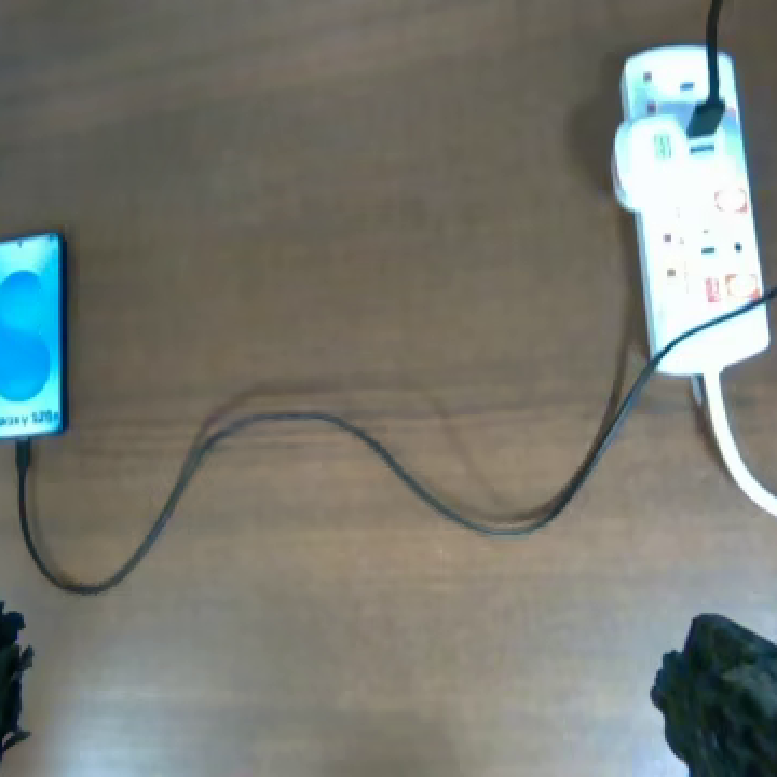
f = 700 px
Q: Looking at the gripper, is the white adaptor located at (680, 175) off to its left or its right?
A: right
Q: How much up or down, in tool terms, separates the jaws' aim from the white adaptor located at (680, 175), in centimetres?
A: up by 1.4
